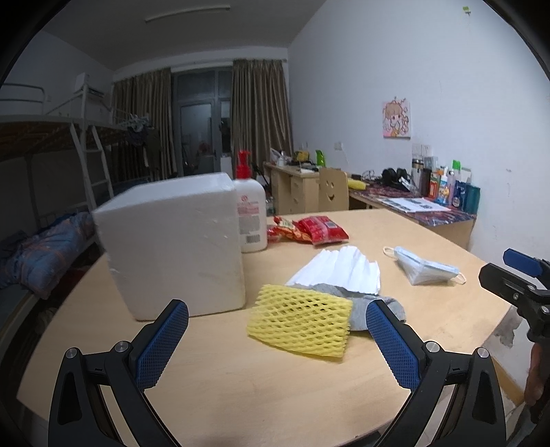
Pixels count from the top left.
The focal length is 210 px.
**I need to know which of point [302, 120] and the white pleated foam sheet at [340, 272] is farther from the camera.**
Point [302, 120].

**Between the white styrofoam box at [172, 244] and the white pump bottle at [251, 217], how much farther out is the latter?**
187 mm.

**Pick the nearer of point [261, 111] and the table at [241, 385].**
The table at [241, 385].

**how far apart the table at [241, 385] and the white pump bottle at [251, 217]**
294 mm.

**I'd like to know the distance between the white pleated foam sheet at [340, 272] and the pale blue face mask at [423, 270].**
145 mm.

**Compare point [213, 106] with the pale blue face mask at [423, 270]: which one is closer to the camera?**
The pale blue face mask at [423, 270].

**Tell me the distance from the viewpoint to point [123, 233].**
188 mm.

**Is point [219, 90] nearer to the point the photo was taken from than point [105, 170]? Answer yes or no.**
No.

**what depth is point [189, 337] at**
223 mm.

